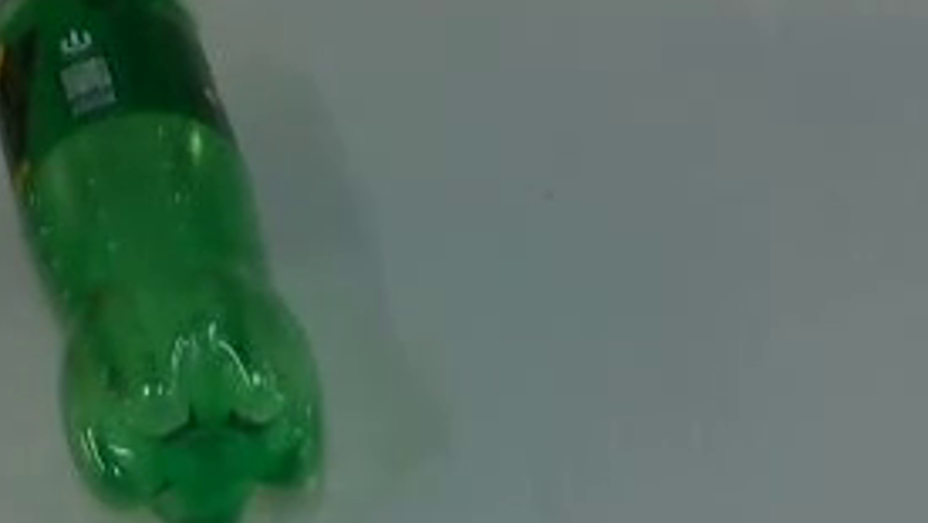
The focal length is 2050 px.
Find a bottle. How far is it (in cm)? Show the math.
Pixel: (187, 359)
Edges: (26, 228), (245, 173)
Apparent size = √((245 − 26)² + (228 − 173)²) = 226 px
Physical size ≈ 5.7 cm
Depth = focal length × physical size ÷ apparent size = 2050 × 5.7 ÷ 226 = 51.7 cm
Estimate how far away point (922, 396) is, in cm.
53.2
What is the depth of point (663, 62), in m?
0.62
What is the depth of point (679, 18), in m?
0.64
